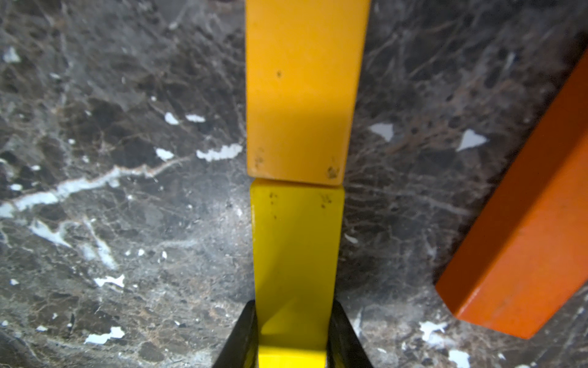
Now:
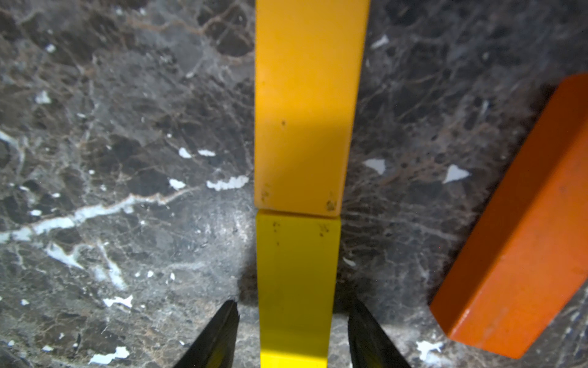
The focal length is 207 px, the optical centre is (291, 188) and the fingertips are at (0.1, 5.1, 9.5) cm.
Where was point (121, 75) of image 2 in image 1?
[96, 26]
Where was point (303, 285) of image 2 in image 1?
[302, 262]
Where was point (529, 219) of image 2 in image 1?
[555, 188]
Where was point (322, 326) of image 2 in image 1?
[323, 307]
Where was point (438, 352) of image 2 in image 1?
[441, 332]
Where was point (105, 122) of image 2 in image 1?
[82, 84]
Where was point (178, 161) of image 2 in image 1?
[164, 128]
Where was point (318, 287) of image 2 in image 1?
[317, 264]
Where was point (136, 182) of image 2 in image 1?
[121, 153]
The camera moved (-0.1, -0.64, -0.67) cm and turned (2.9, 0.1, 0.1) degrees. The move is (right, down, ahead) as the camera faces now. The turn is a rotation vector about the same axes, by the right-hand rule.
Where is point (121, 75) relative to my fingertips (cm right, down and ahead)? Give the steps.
Same point in image 1: (96, 26)
Lens distortion: small
Corrected for the turn = (96, 26) rotated by (-2.9, -0.1, -0.1) degrees = (102, 42)
Shift in y = 42 - 75 = -33 px
Pixels from centre = 42 - 188 = -146 px
Depth = (focal length · move down - pixels from centre · move ahead) / shift = (207 · (-0.64) - (-146) · (-0.67)) / (-33) = (-132.48 - 97.82) / (-33) = -230.3 / (-33) = 7.0 cm
Right of the camera ≈ -5.7 cm
Down from the camera ≈ -3.6 cm
Offset = (right, down, depth) - fingertips = (-5.7, -3.6, 7.0) - (0.1, 5.1, 9.5) = (-5.8, -8.7, -2.5) cm
If I closed now, would that point be between the fingertips? no
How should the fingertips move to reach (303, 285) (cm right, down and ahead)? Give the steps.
Same point in image 1: (302, 262)
Lens distortion: small, but non-square pixels can throw off triangulation
Depth ≈ 7.7 cm
Right of the camera ≈ 0.5 cm
Down from the camera ≈ 3.4 cm
Offset = (right, down, depth) - fingertips = (0.5, 3.4, 7.7) - (0.1, 5.1, 9.5) = (0.4, -1.7, -1.8) cm
If I closed now, would that point be between the fingertips? no
